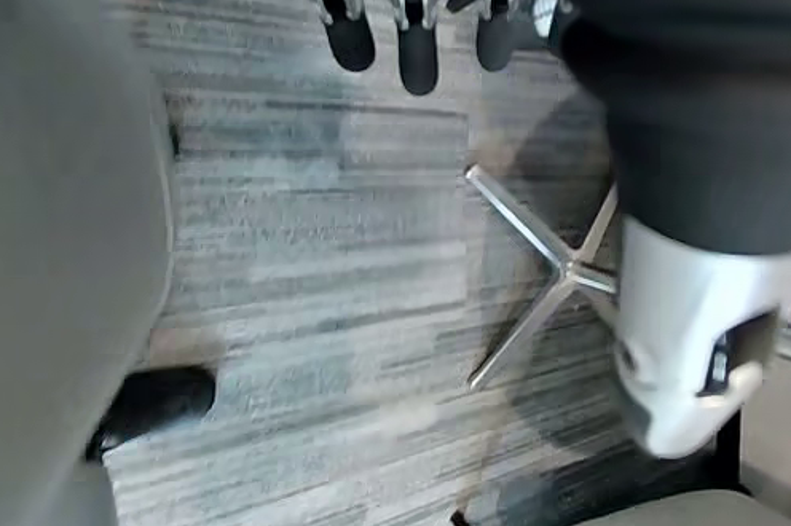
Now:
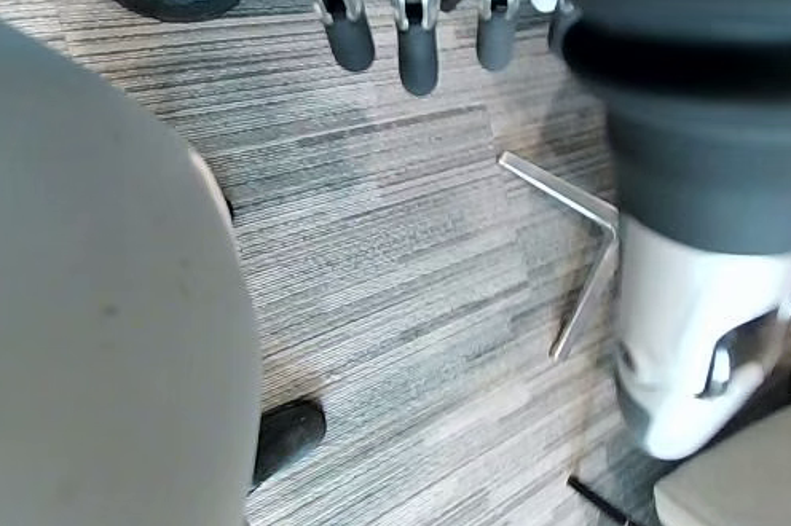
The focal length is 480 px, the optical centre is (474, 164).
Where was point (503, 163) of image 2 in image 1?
[469, 176]
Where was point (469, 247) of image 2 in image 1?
[414, 253]
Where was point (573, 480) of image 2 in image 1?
[457, 517]
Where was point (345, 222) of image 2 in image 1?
[293, 194]
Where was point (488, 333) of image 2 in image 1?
[410, 345]
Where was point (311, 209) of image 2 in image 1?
[261, 172]
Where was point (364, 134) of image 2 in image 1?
[336, 111]
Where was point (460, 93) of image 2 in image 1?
[445, 97]
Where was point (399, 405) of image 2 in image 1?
[297, 397]
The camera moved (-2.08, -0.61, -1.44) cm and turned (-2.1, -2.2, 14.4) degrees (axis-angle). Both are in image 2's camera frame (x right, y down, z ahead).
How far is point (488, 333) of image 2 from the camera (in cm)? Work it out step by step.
In image 1: (410, 345)
Lens distortion: small
Corrected for the turn = (410, 345) rotated by (2.1, 2.2, -14.4) degrees = (473, 333)
Parallax in x = 473 - 488 = -15 px
Pixels from centre = 473 - 474 = -1 px
Depth = (focal length · move right - pixels from centre · move ahead) / parallax = (480 · (-2.08) - (-1) · (-1.44)) / (-15) = (-998.4 - 1.44) / (-15) = -999.84 / (-15) = 66.7 cm
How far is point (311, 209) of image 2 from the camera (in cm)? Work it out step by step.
In image 1: (261, 172)
Lens distortion: small
Corrected for the turn = (261, 172) rotated by (2.1, 2.2, -14.4) degrees = (289, 204)
Parallax in x = 289 - 311 = -22 px
Pixels from centre = 289 - 474 = -185 px
Depth = (focal length · move right - pixels from centre · move ahead) / parallax = (480 · (-2.08) - (-185) · (-1.44)) / (-22) = (-998.4 - 266.4) / (-22) = -1264.8 / (-22) = 57.5 cm
